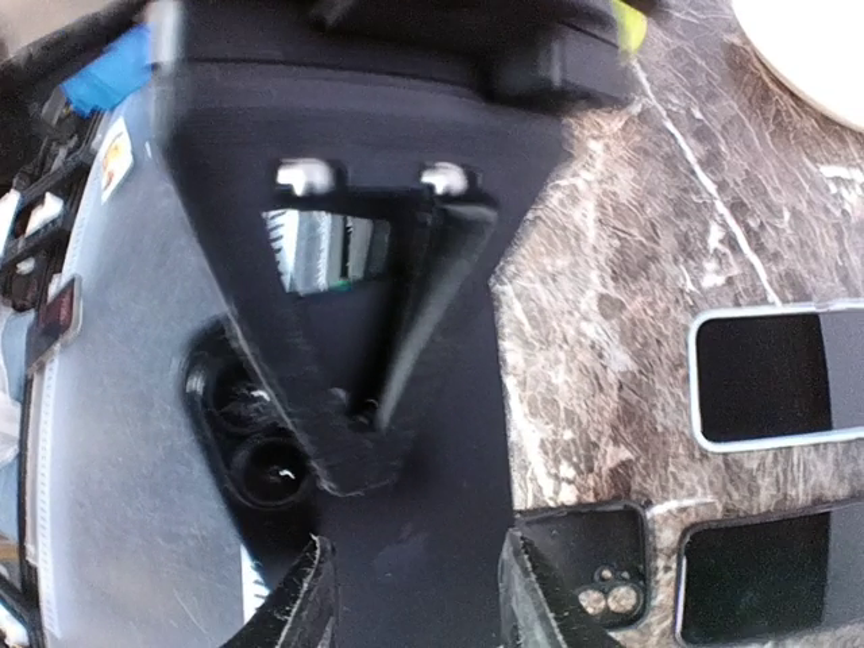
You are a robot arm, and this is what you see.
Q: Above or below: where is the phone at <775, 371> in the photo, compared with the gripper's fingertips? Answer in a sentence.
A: The phone at <775, 371> appears above the gripper's fingertips in the photo.
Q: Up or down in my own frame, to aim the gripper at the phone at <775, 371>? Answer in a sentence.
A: Go down.
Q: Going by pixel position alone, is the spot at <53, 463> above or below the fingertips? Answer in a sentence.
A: The spot at <53, 463> appears above the fingertips in the picture.
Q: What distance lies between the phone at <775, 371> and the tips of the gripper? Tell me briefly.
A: About 22.0 centimetres from the phone at <775, 371>.
